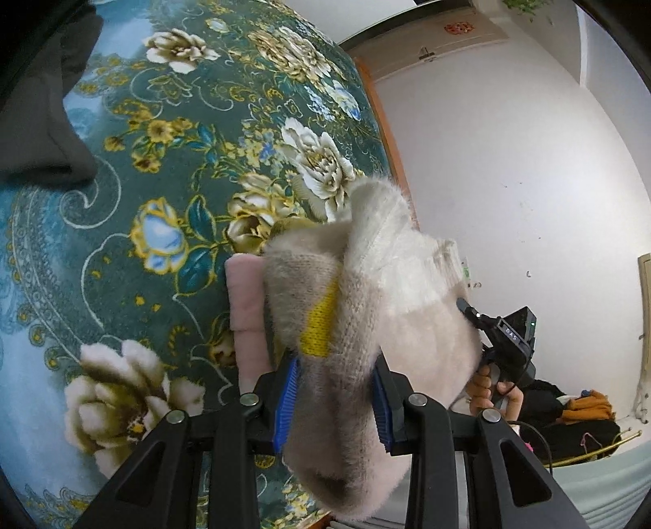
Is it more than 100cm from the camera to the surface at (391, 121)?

Yes.

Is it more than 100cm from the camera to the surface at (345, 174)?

No.

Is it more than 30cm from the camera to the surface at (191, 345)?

No.

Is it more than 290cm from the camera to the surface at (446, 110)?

No.

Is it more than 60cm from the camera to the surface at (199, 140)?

No.

